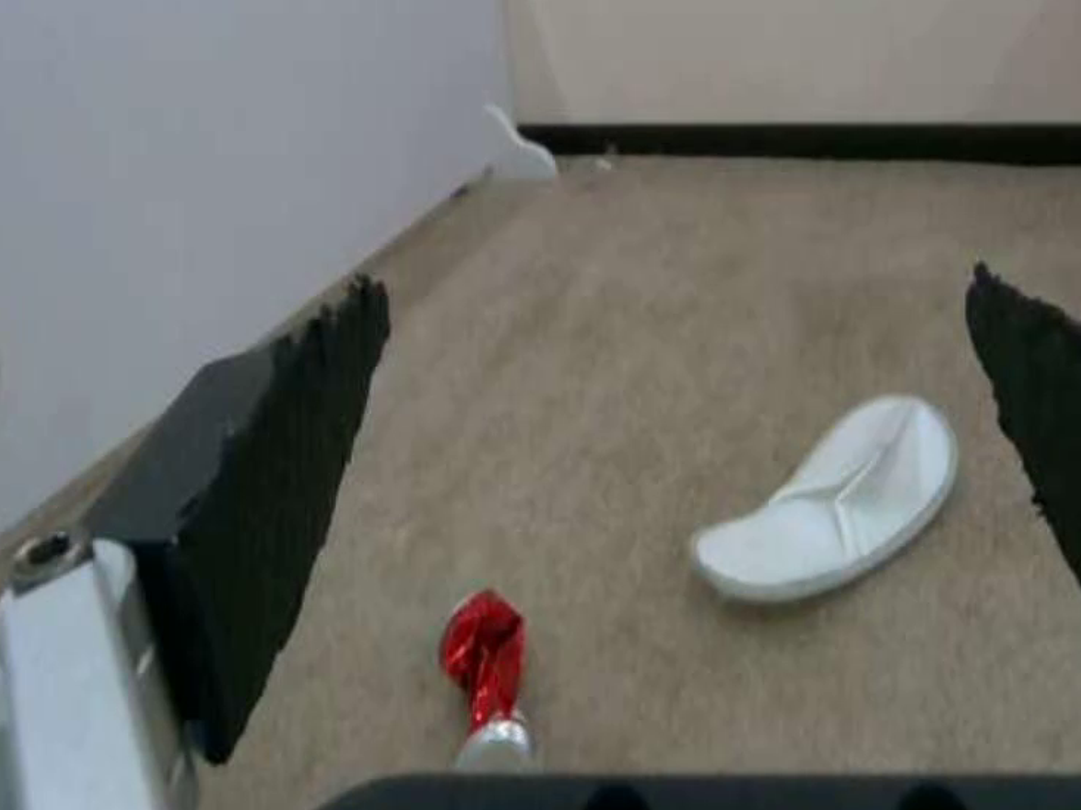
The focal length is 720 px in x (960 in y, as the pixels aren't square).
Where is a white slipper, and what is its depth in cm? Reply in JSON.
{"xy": [871, 486], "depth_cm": 57.2}
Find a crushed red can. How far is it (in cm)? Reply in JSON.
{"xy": [483, 641], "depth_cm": 48.3}
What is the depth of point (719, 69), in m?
1.29
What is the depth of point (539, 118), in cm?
146.2
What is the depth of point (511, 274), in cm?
104.5
